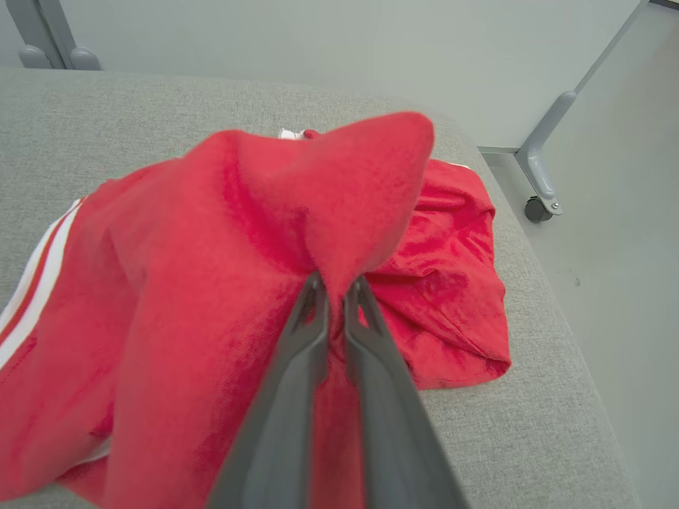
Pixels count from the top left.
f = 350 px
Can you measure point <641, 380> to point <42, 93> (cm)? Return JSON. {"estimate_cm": 95.4}
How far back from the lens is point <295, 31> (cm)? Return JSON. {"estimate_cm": 55.7}
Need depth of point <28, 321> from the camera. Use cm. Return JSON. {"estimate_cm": 16.0}
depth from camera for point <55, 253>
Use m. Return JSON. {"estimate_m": 0.181}
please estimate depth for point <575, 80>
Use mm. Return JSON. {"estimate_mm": 713}
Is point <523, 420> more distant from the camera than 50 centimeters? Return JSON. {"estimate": false}
